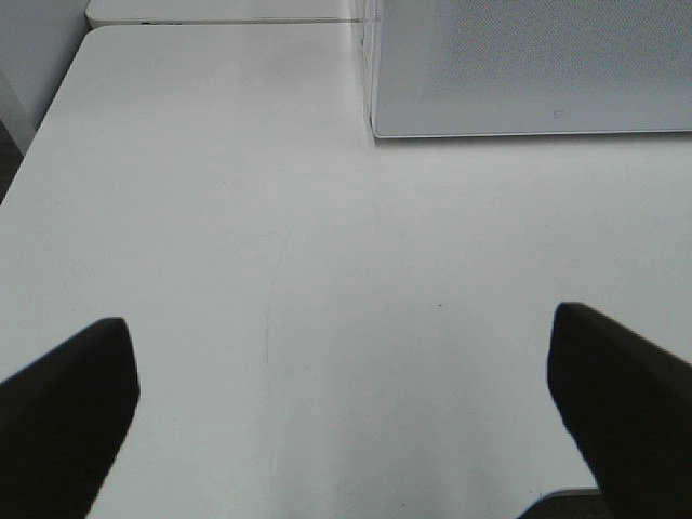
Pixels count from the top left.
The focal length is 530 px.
**Question:** Out of the point at 615,364 and the point at 614,168, which is closer in?
**Answer:** The point at 615,364 is closer to the camera.

**Question:** Can you estimate how far the point at 556,32 is from the point at 614,168? Round it.
**Answer:** Close to 15 cm.

**Question:** From the camera's point of view, is the point at 388,80 more than 27 cm away? Return a boolean.
**Answer:** true

**Question:** Which has the larger depth value, the point at 47,334 or the point at 18,454?
**Answer:** The point at 47,334, it's more distant.

**Question:** What's the length of the vector from the point at 47,334 to the point at 18,454? Round it.
**Answer:** About 37 cm.

**Question:** Next, the distance between the point at 269,223 and the point at 388,80. Round it.
**Answer:** Looks like 16 cm.

**Question:** is the point at 556,32 further away than 90 cm from cam
Return a boolean.
**Answer:** false

